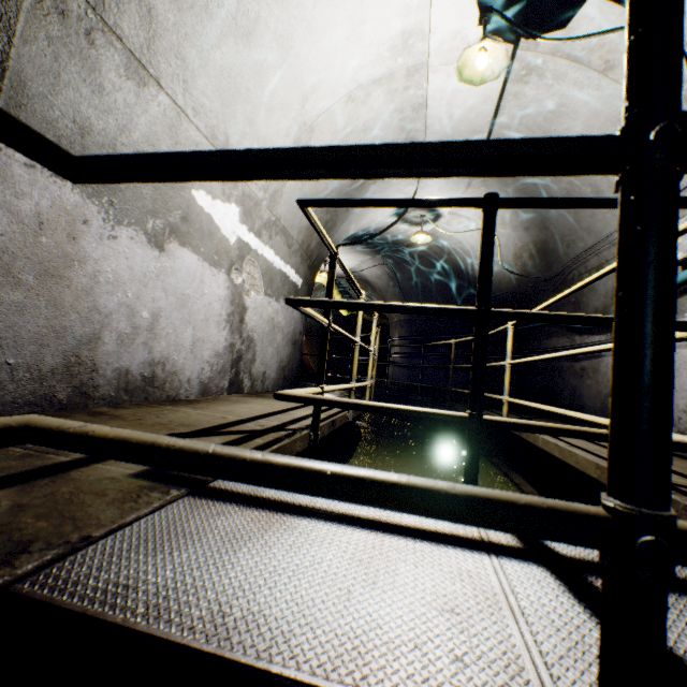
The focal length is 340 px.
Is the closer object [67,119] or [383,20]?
[67,119]

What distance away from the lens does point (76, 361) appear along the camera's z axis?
211cm

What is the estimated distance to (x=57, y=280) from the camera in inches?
76.8

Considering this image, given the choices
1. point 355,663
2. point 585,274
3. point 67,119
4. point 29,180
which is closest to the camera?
point 355,663

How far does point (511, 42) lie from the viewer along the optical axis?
3.35 meters

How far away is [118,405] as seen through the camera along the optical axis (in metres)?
2.42

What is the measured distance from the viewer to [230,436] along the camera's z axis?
1812mm

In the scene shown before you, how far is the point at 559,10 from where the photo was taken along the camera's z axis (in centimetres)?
306

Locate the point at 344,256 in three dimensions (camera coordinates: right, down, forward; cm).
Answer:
(2, -258, 1013)

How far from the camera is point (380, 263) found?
409 inches

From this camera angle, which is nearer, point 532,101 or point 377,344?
point 532,101

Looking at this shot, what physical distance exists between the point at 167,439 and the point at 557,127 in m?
5.38

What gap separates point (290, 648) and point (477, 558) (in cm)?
52

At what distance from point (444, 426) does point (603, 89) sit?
19.3 ft

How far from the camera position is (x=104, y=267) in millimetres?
2227

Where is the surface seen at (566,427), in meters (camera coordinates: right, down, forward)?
(0.89, 0.34, 1.38)

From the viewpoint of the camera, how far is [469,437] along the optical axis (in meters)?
1.44

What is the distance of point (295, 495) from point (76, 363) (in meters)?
1.82

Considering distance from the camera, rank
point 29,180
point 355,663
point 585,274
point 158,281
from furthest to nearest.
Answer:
point 585,274 → point 158,281 → point 29,180 → point 355,663

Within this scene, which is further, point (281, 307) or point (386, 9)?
point (281, 307)

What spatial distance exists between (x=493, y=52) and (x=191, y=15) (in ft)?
8.24

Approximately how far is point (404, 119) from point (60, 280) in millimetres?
4418

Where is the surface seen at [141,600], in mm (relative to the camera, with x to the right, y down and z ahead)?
(-343, 436, 583)
